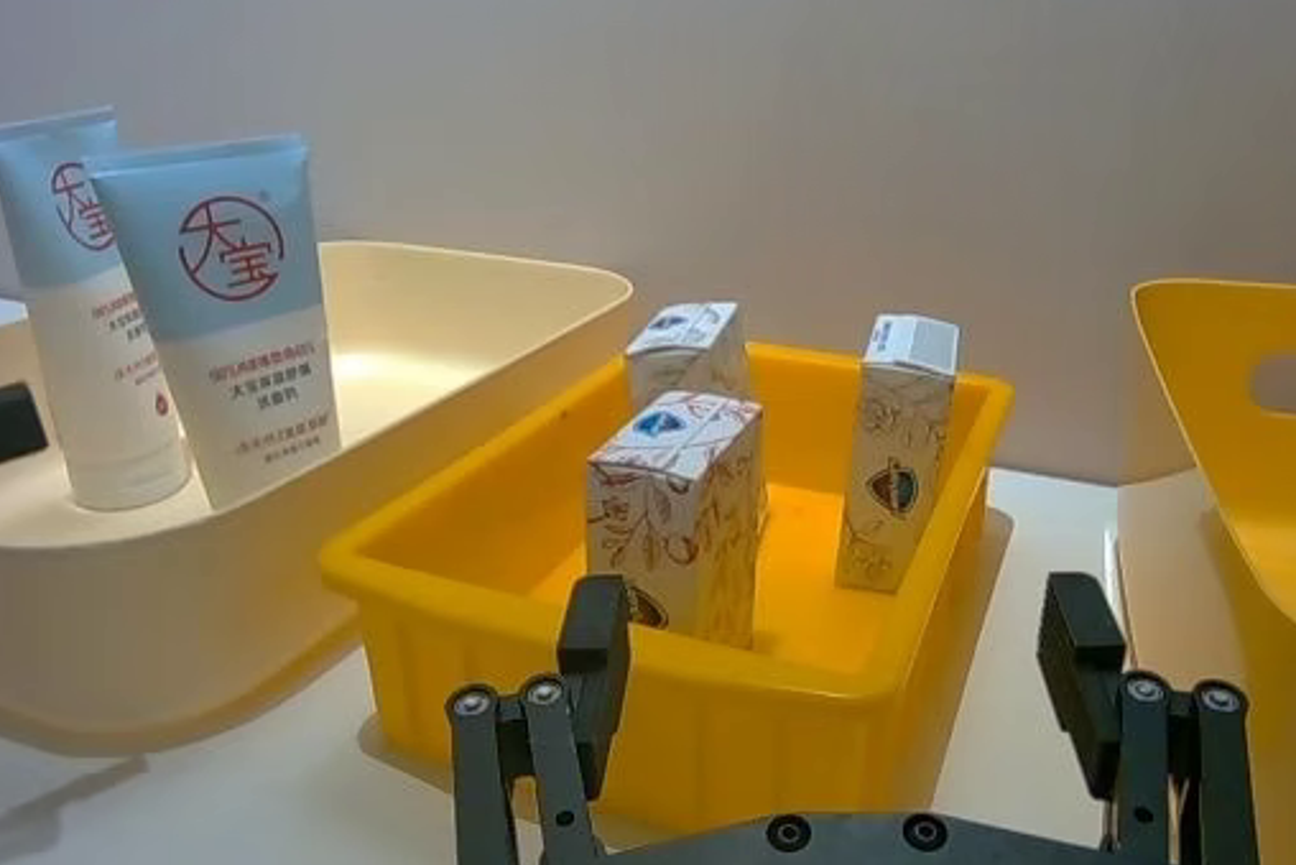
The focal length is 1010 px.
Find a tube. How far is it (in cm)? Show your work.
Position in the image: (98, 361)
Edges: (45, 118), (129, 507)
Span in pixels = √((129 - 45)² + (507 - 118)²) = 398 px
True span ≈ 17.5 cm
Depth = focal length × true span / span in pixels = 1010 × 17.5 / 398 = 44.4 cm
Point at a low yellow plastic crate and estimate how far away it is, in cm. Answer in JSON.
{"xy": [830, 718], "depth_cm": 24.7}
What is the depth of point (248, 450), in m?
0.394
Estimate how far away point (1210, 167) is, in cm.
44.8
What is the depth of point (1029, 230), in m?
0.486
